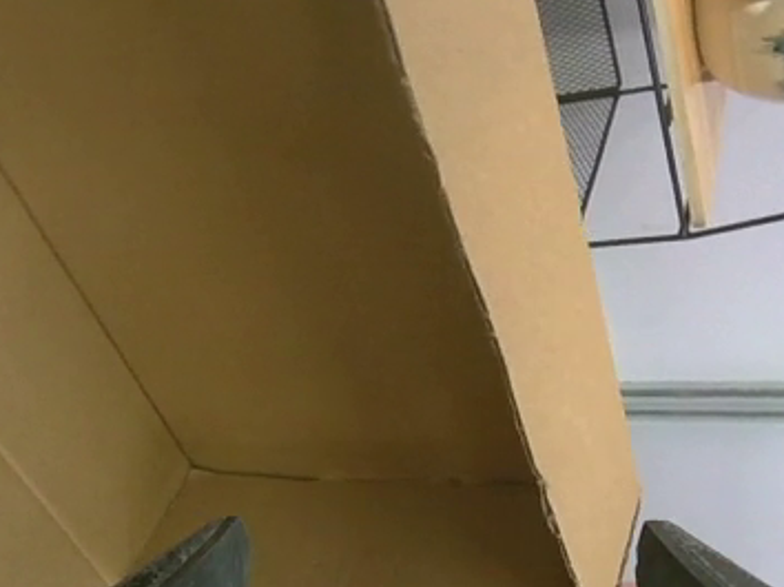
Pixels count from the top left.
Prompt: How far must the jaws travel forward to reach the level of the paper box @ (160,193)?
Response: Roughly 0.128 m

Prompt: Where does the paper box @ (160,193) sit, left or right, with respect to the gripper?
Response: Left

